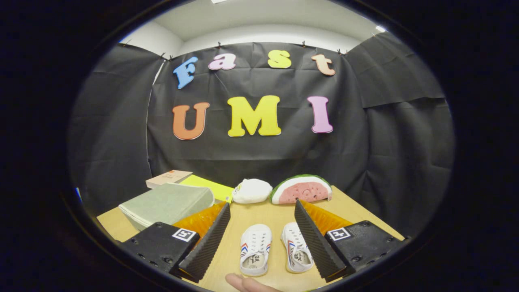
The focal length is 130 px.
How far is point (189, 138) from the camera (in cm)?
71.5
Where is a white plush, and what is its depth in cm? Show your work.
Pixel: (252, 191)
Opposite edges: (231, 192), (272, 190)
Size in pixels = √((272 − 231)² + (192 − 190)²) = 41 px
Real size ≈ 16.9 cm
Distance from the camera = focal length × real size / size in pixels = 130 × 16.9 / 41 = 53.6 cm
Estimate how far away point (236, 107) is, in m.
0.72
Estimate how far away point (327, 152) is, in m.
0.75
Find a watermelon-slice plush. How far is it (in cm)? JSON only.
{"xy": [302, 189], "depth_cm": 49.2}
